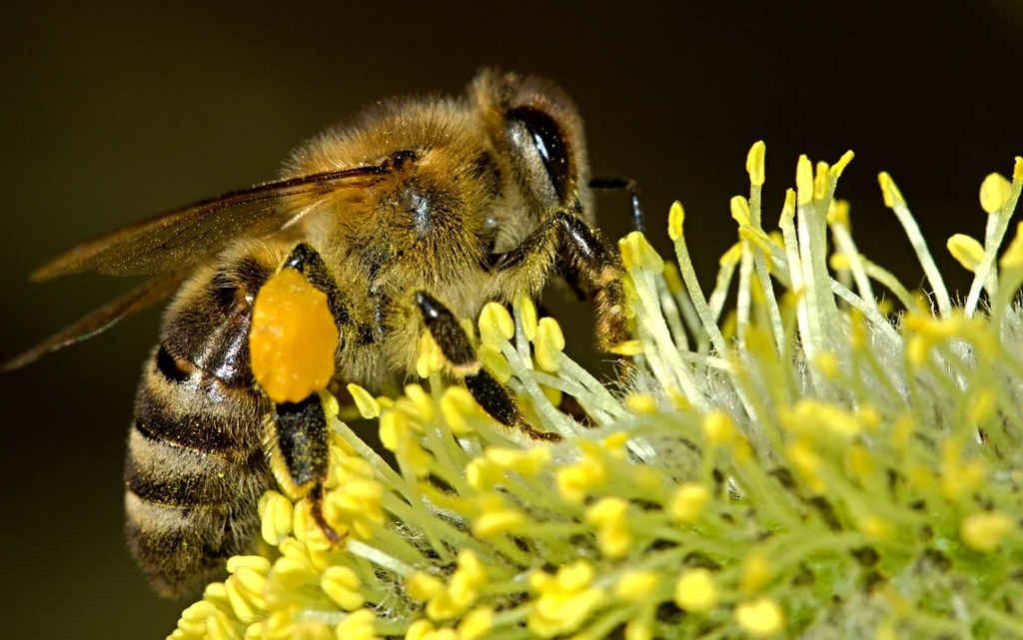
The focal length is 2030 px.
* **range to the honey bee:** 4 centimetres
